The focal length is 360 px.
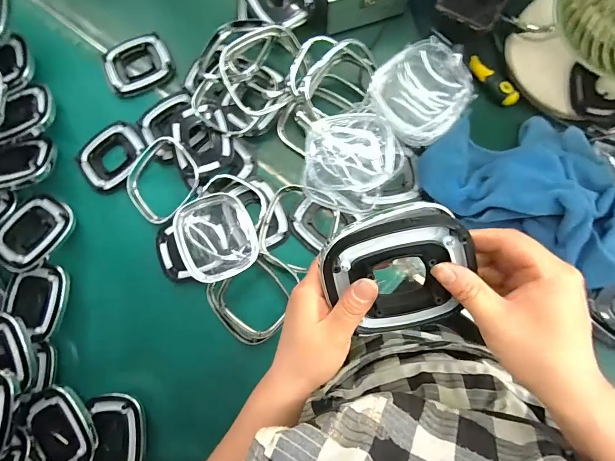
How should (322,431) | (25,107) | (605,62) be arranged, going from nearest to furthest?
(322,431)
(605,62)
(25,107)

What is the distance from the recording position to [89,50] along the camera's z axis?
1.756 feet

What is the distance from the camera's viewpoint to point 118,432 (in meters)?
0.473

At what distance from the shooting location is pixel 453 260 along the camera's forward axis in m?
0.280

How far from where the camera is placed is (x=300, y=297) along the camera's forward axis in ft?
0.962

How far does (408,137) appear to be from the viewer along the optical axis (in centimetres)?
48.0

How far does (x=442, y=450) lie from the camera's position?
0.270m

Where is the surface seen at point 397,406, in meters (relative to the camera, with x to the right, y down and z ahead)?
(0.070, 0.140, 0.292)

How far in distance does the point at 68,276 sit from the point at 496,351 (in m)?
0.552

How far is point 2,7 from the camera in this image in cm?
48.7

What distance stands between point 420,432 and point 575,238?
352 millimetres

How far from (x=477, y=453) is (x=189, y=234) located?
1.280 feet

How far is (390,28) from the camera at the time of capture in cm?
56.7

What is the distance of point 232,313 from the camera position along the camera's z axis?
1.705ft

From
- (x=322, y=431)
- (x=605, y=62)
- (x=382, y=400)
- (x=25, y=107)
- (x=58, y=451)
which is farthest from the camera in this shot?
(x=25, y=107)

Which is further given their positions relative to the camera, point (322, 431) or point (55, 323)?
point (55, 323)

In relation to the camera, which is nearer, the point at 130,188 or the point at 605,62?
the point at 605,62

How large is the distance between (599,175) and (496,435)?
1.258 ft

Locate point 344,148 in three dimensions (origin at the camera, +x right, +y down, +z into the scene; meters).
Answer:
(0.048, -0.115, 0.507)

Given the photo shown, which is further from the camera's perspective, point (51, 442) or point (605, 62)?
point (51, 442)

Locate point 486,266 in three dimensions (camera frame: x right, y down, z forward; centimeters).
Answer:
(13.8, 2.8, 29.4)

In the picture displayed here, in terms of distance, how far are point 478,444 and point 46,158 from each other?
63.1cm

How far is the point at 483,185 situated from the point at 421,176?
7.7 cm
